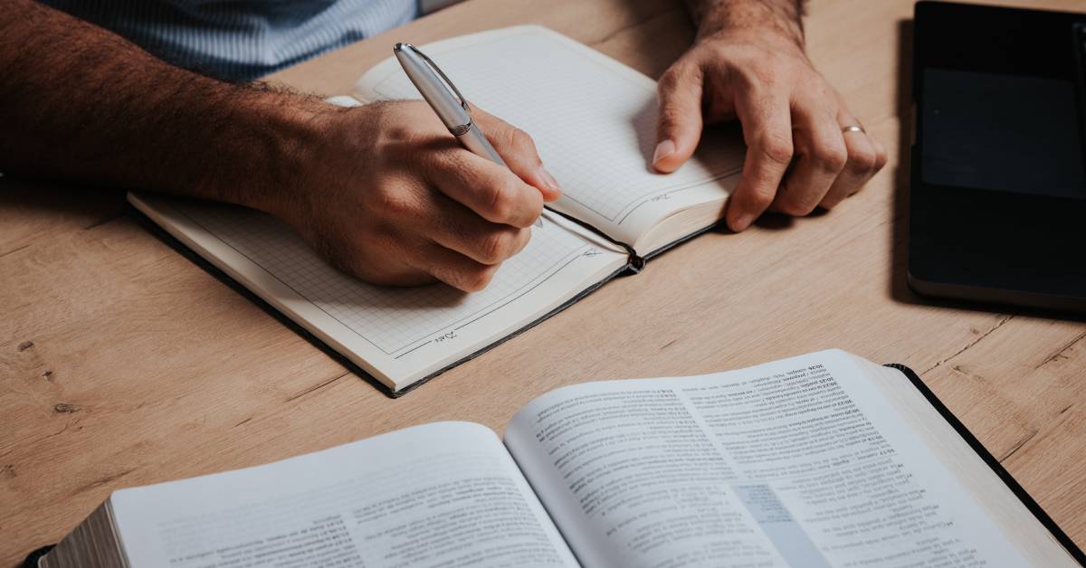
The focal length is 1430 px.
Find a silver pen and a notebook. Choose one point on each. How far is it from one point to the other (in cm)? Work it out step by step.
Silver pen: at (446, 102), depth ≈ 69.7 cm
Notebook: at (558, 252), depth ≈ 75.9 cm
Difference in the image plane ≈ 9.1 cm
Depth difference = 75.9 − 69.7 = 6.2 cm
Distance = √(difference in the image plane² + depth difference²) = √(9.1² + 6.2²) = 11.0 cm
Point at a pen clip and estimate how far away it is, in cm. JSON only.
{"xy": [442, 76], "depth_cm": 70.5}
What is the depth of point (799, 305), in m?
0.74
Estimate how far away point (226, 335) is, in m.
0.71
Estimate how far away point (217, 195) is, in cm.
77.6
